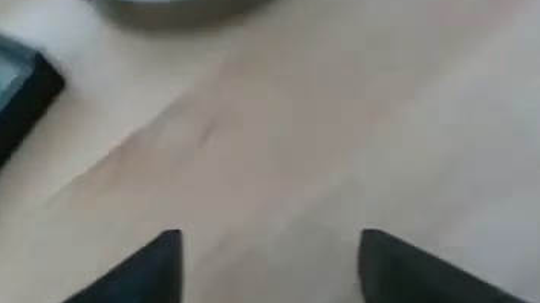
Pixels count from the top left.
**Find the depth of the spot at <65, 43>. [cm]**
16.6 cm

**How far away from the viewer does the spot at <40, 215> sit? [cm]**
13.4 cm

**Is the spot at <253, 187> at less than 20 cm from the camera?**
yes

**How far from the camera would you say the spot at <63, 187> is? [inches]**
5.4 in

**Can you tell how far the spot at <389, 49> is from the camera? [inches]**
5.5 in

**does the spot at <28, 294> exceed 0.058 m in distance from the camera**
yes

